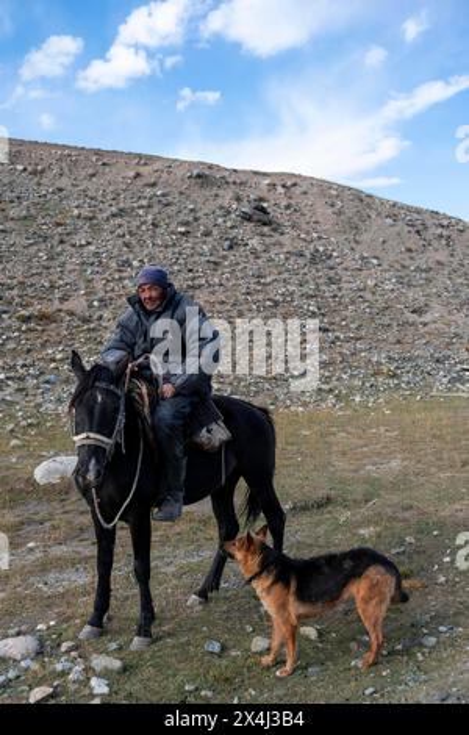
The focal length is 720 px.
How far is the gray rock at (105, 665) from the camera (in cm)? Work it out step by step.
Endpoints: (90, 664), (123, 663)
True size: about 28.7 cm
Size in pixels = sqrt((123 - 90)^2 + (664 - 663)^2) = 33 px
Depth = focal length * true size / size in pixels = 720 * 28.7 / 33 = 626.2 cm
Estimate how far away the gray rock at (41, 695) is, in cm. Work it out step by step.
Endpoints: (28, 697), (54, 690)
True size: about 21.8 cm
Size in pixels = sqrt((54 - 28)^2 + (697 - 690)^2) = 27 px
Depth = focal length * true size / size in pixels = 720 * 21.8 / 27 = 581.3 cm
